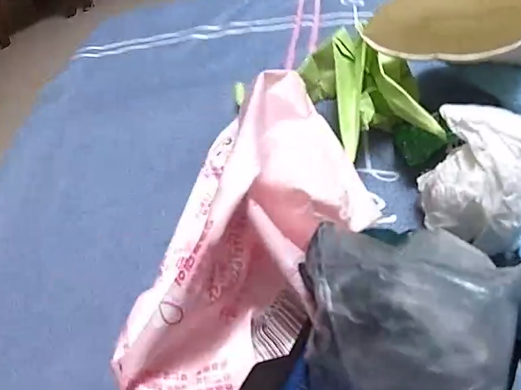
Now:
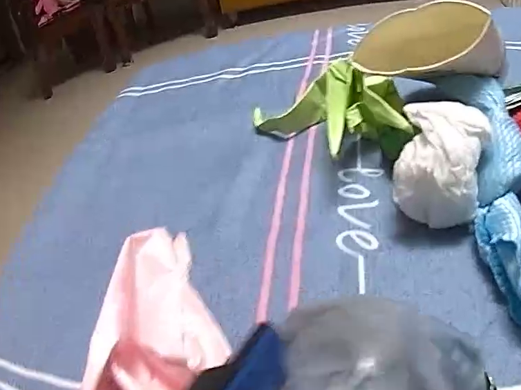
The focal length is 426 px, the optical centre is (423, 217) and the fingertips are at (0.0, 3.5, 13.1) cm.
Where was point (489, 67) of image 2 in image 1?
out of view
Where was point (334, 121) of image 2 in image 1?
[344, 112]
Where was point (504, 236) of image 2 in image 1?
out of view
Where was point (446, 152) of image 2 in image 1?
[499, 178]
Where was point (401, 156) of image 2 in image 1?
[437, 172]
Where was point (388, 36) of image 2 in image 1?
[410, 12]
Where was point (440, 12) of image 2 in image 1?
out of view
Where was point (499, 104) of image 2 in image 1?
out of view
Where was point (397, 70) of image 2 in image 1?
[423, 54]
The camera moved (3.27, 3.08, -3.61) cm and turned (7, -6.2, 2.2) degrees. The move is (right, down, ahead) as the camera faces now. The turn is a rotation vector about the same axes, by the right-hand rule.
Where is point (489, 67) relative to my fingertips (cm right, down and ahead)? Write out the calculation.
Same point in image 1: out of view, so can't triangulate
Depth by eye ≈ 22.2 cm
Right of the camera ≈ 3.6 cm
Down from the camera ≈ -8.3 cm
From the fingertips = (right, down, depth) - fingertips = (3.6, -8.3, 22.2) - (0.0, 3.5, 13.1) = (3.6, -11.8, 9.1) cm
Between the fingers? no
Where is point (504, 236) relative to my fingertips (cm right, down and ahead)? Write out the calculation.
Same point in image 1: out of view, so can't triangulate
Depth by eye ≈ 17.2 cm
Right of the camera = (x - centre x) × depth / focal length = (504 - 423) × 17.2 / 426 = 3.3 cm
Down from the camera = (y - centre y) × depth / focal length = (236 - 217) × 17.2 / 426 = 0.8 cm
From the fingertips = (right, down, depth) - fingertips = (3.3, 0.8, 17.2) - (0.0, 3.5, 13.1) = (3.3, -2.7, 4.1) cm
Between the fingers? no
